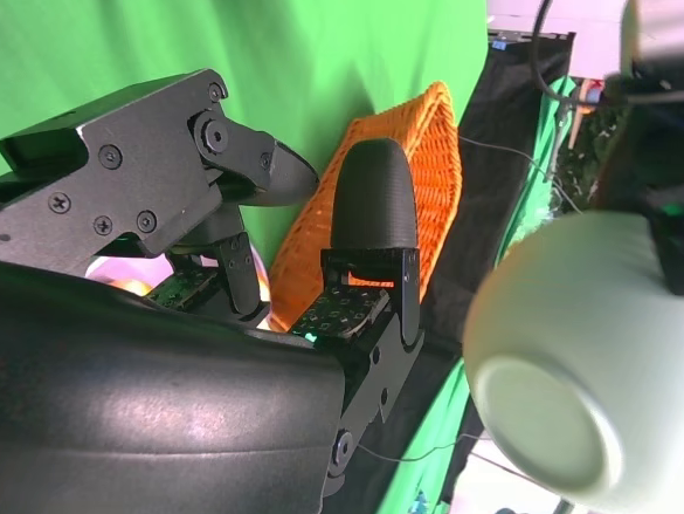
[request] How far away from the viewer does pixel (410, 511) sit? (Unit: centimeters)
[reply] Depth: 83.4 cm.
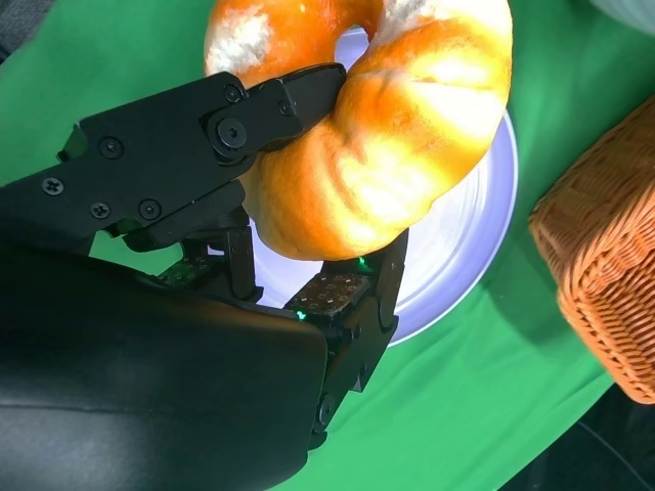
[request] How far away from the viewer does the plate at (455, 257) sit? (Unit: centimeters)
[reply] Depth: 27.1 cm.
